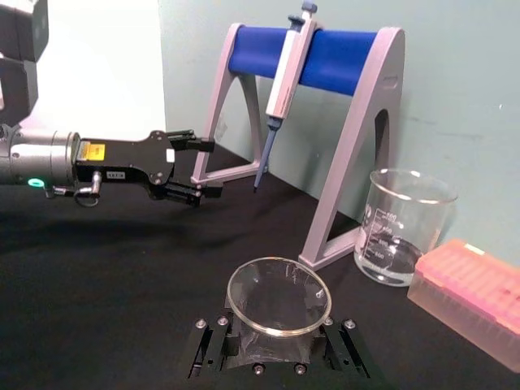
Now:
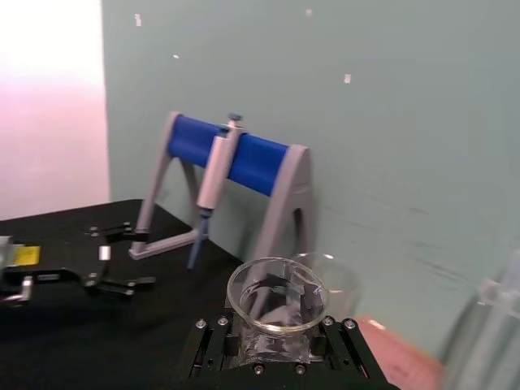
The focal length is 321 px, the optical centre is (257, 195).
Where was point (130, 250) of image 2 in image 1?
[192, 177]
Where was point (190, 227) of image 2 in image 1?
[250, 162]
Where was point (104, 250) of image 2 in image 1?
[169, 153]
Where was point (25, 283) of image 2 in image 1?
[95, 178]
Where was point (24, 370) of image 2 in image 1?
[99, 270]
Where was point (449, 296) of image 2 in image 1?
out of view
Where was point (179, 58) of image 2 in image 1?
out of view
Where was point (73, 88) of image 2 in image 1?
[129, 25]
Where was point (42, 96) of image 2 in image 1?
[101, 34]
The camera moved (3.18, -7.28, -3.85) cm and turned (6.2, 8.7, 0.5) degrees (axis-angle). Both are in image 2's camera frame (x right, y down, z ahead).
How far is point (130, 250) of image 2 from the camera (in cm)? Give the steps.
Match in image 1: (192, 177)
Lens distortion: small
With the camera's turn undone = (192, 177) rotated by (-6.2, -8.7, -0.5) degrees = (139, 213)
Disparity in y = 213 - 250 = -37 px
Pixels from centre = 213 - 195 = 18 px
Depth = (focal length * move down - pixels from centre * move ahead) / disparity = (321 * (-7.28) - 18 * (-3.85)) / (-37) = (-2336.88 - (-69.3)) / (-37) = -2267.58 / (-37) = 61.3 cm
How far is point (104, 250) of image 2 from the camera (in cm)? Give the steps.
Match in image 1: (169, 153)
Lens distortion: small
With the camera's turn undone = (169, 153) rotated by (-6.2, -8.7, -0.5) degrees = (115, 188)
Disparity in y = 188 - 250 = -62 px
Pixels from centre = 188 - 195 = -7 px
Depth = (focal length * move down - pixels from centre * move ahead) / disparity = (321 * (-7.28) - (-7) * (-3.85)) / (-62) = (-2336.88 - 26.95) / (-62) = -2363.83 / (-62) = 38.1 cm
